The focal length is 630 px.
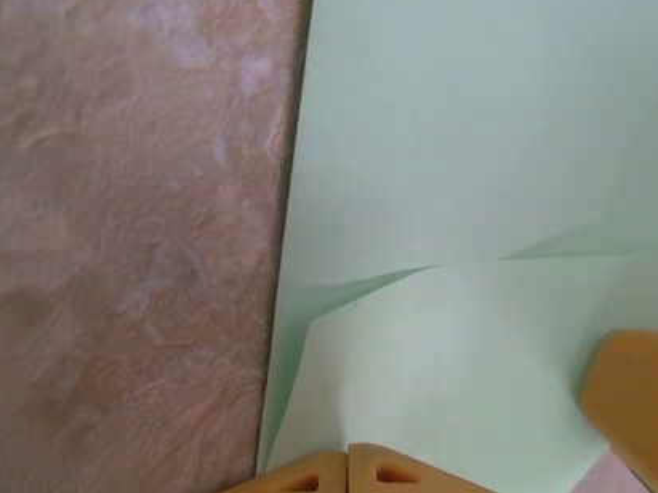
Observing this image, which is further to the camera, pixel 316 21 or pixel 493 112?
pixel 493 112

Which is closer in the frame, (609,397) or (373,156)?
(373,156)

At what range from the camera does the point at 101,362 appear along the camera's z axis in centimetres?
6.3

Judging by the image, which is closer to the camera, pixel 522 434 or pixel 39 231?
pixel 39 231

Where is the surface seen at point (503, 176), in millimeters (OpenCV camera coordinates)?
(28, -11, 100)

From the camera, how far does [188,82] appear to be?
2.42 inches

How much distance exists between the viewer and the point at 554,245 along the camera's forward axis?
0.384 feet

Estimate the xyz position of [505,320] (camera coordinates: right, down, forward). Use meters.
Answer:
(0.032, 0.013, 0.111)

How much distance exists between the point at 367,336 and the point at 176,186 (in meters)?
0.038

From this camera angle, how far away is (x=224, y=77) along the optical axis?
0.064m

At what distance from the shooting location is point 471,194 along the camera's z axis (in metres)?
0.096

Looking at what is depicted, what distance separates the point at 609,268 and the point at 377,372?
6.8 cm

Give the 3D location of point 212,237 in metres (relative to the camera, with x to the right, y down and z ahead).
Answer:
(-0.013, -0.001, 0.068)

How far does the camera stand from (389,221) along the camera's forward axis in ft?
0.281

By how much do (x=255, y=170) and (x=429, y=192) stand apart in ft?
0.099

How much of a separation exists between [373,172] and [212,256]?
2.5 cm

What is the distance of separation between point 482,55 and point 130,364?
6.3 centimetres

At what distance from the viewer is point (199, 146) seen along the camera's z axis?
6.4 cm

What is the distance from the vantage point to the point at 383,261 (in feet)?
0.286

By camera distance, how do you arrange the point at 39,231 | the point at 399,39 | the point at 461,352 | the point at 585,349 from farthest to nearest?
the point at 585,349
the point at 461,352
the point at 399,39
the point at 39,231

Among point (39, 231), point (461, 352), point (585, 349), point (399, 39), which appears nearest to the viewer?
point (39, 231)

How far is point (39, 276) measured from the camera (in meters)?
0.057

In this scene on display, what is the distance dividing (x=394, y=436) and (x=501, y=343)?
0.090 feet
